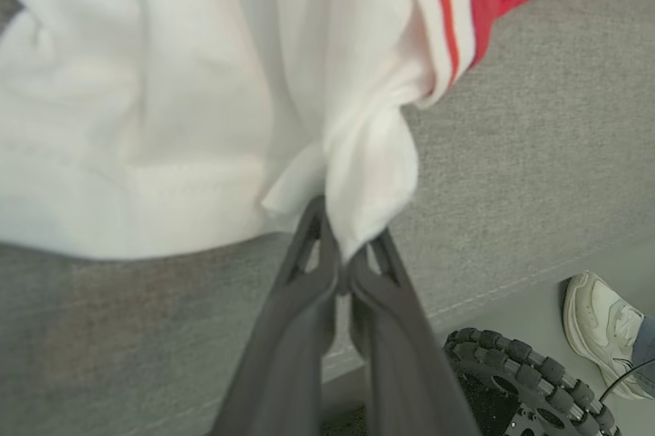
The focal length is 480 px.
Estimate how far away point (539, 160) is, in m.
0.167
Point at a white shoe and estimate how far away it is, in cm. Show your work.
Pixel: (600, 317)
Endpoints: (567, 291), (631, 356)
Apparent size = √((631 - 567)² + (356 - 291)²) = 91 px
Real size ≈ 12.9 cm
Depth = focal length · real size / apparent size = 480 · 12.9 / 91 = 68.0 cm
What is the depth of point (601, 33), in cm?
17.7
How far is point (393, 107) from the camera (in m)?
0.095
